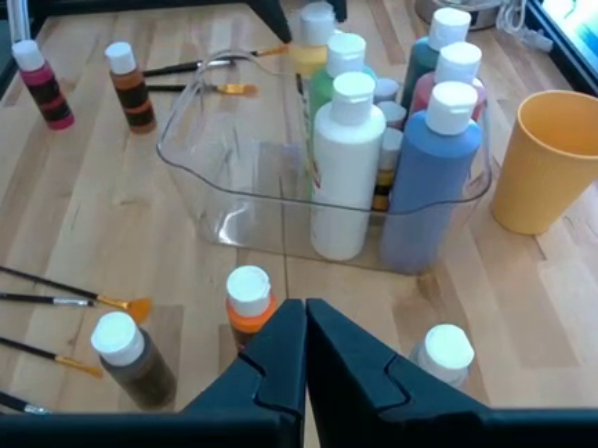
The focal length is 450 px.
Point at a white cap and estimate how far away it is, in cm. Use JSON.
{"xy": [116, 338], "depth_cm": 26.1}
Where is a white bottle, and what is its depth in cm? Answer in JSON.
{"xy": [350, 122], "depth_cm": 28.4}
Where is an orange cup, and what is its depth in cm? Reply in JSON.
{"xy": [571, 132], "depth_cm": 37.5}
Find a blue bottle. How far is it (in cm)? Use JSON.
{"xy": [442, 132], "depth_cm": 27.5}
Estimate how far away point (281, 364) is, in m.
0.071
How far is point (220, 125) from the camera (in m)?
0.529
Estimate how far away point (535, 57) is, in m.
0.575
